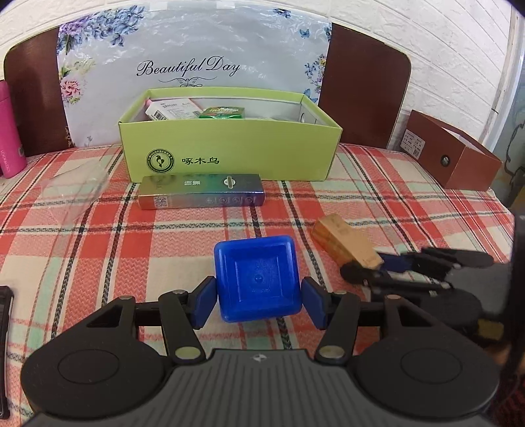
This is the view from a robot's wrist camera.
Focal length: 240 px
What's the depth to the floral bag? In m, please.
0.307

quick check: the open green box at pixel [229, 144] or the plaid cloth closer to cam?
plaid cloth

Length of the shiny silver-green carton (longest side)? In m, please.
0.141

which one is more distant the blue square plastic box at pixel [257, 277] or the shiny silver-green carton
shiny silver-green carton

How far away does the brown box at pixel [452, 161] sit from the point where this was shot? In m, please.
0.365

